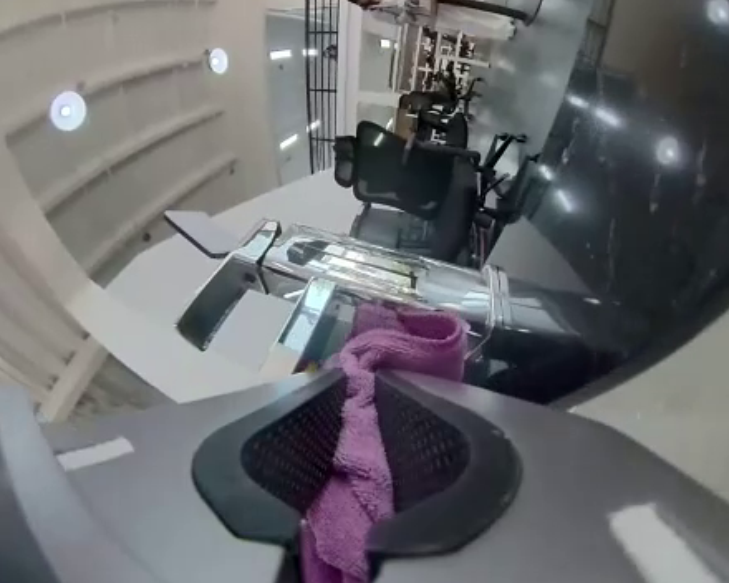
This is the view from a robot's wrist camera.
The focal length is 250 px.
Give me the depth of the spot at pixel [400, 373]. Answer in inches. approximately 4.4 inches
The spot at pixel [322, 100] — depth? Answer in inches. approximately 172.9 inches
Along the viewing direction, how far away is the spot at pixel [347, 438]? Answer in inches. approximately 4.2 inches
